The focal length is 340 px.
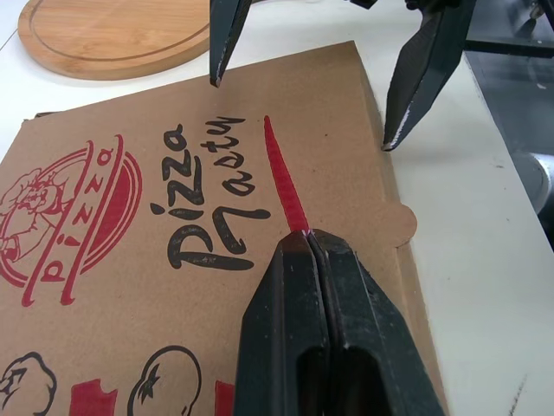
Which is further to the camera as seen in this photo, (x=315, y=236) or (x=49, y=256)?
(x=49, y=256)

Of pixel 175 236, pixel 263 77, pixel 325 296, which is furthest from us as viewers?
pixel 263 77

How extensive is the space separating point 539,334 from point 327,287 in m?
0.115

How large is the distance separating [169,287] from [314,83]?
0.322ft

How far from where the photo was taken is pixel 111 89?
252mm

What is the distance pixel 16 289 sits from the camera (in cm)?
12.6

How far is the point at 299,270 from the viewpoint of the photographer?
73 millimetres

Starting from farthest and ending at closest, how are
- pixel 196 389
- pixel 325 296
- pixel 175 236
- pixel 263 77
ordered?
pixel 263 77
pixel 175 236
pixel 196 389
pixel 325 296

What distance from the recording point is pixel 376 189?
110 millimetres

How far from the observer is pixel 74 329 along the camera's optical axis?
0.111 metres

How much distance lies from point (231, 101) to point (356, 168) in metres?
0.068

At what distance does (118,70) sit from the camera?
252mm

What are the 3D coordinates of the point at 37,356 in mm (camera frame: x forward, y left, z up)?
(109, 78, -47)

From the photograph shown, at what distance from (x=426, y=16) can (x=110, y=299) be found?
15.8 cm

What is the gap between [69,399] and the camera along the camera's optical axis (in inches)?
3.92

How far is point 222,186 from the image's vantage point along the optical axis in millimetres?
128

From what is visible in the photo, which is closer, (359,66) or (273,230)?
(273,230)

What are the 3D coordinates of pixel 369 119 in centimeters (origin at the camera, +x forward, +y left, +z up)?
(12.6, -3.3, 3.3)

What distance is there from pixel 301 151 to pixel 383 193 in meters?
0.035

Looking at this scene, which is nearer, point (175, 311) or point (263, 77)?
point (175, 311)

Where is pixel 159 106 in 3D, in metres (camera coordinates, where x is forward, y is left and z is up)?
(0.164, 0.057, 0.049)

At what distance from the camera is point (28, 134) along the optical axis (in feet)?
0.593

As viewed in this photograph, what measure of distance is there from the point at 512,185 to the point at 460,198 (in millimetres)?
26
